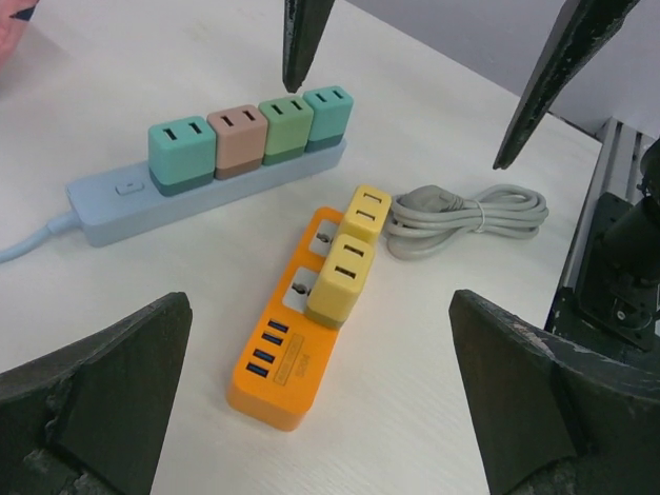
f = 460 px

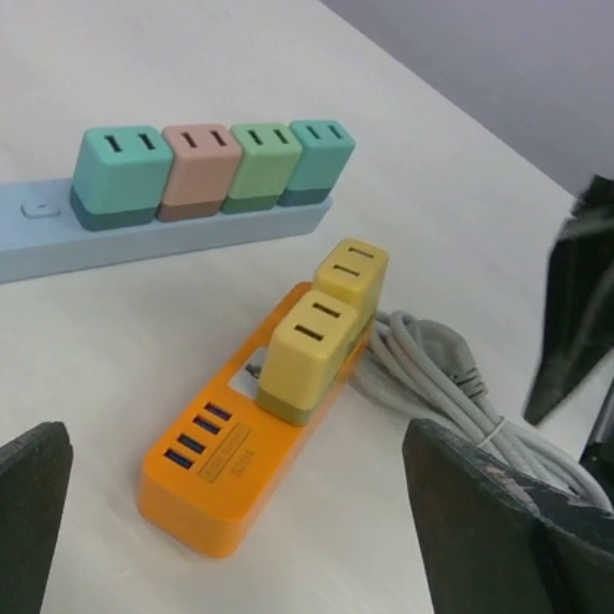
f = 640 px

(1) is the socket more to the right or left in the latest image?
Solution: left
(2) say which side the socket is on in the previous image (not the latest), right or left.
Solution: left
